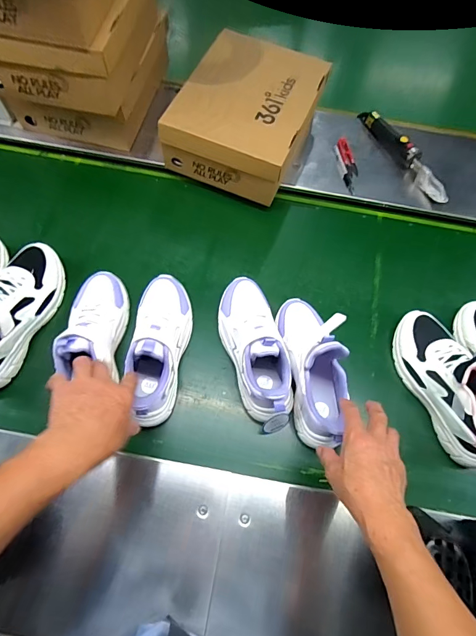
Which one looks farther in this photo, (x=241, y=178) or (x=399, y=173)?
(x=399, y=173)

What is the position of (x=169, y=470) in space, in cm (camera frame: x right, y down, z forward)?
(-13.3, 29.4, 71.2)

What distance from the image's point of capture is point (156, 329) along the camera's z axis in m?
0.573

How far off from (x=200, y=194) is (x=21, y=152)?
0.419 meters

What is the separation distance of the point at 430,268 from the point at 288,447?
45.8 centimetres

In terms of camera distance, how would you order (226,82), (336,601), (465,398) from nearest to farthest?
(465,398), (336,601), (226,82)

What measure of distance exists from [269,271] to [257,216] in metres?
0.133

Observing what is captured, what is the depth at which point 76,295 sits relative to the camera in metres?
0.646

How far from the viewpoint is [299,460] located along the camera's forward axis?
59.6cm

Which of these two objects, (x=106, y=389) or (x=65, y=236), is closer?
(x=106, y=389)

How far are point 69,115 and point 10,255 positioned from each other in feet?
0.953

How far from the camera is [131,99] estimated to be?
708 millimetres

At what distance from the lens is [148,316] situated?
59.9 cm

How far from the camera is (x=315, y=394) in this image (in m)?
0.617

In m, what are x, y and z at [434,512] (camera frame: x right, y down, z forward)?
(0.294, 0.290, 0.554)

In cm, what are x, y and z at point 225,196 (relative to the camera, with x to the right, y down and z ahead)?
(-2.6, -26.0, 79.4)

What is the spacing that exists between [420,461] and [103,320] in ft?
1.866

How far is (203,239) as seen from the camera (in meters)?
0.752

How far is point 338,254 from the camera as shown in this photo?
2.463 ft

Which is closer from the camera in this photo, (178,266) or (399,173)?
(178,266)

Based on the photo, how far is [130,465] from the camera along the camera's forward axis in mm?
714

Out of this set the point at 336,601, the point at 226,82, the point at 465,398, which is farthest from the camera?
the point at 226,82

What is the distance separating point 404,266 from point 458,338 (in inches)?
6.69
